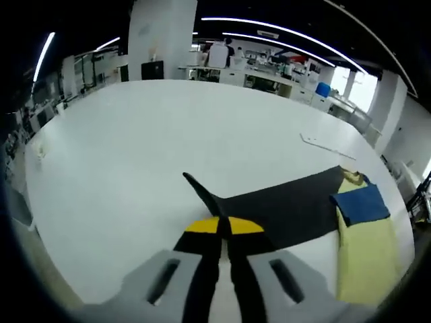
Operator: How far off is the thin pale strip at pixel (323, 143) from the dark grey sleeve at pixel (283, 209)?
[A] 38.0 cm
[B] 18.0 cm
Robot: [A] 38.0 cm
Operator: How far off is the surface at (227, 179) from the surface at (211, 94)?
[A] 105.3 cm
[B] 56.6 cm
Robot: [B] 56.6 cm
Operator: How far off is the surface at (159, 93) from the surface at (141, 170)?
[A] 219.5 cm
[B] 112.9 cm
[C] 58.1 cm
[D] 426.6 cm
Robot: [C] 58.1 cm
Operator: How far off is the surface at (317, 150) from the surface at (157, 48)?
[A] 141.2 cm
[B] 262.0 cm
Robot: [B] 262.0 cm
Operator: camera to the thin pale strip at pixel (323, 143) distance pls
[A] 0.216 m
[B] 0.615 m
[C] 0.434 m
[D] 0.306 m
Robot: [C] 0.434 m
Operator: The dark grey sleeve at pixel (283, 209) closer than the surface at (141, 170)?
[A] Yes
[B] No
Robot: [A] Yes
